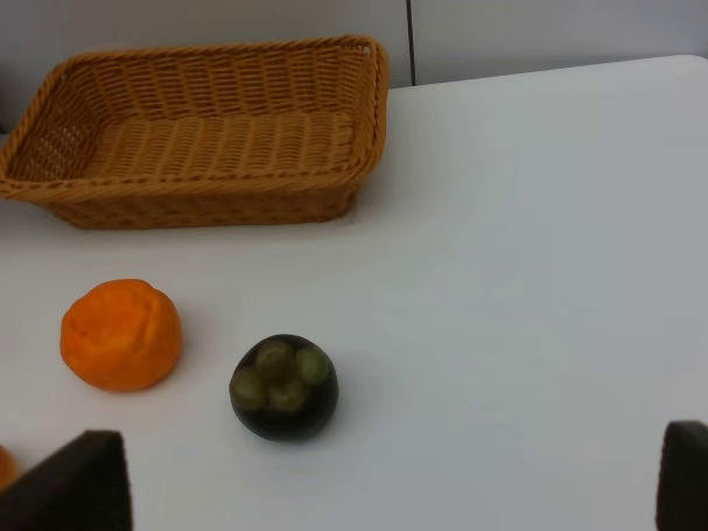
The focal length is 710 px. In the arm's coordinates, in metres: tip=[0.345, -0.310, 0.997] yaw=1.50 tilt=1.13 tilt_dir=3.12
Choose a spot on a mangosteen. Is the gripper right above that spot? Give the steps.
Mangosteen: pixel (285, 388)
Where the gripper would land: below the image
Offset right in the image ~ -0.063 m
Offset up in the image ~ 0.156 m
Image right, in the arm's axes = (cos(yaw), sin(yaw)) = (cos(1.50), sin(1.50)) = (0.071, 0.997)
Image up, in the arm's axes = (-sin(yaw), cos(yaw)) = (-0.997, 0.071)
Move = offset right * image right + offset up * image up = -0.063 * (0.071, 0.997) + 0.156 * (-0.997, 0.071) = (-0.160, -0.052) m
New position = tip + move = (0.345, -0.310) + (-0.160, -0.052) = (0.185, -0.362) m
Distance to move = sqrt((-0.160)**2 + (-0.052)**2) = 0.168 m
Lined up (within 0.02 m)? 0.168 >= 0.02, so no
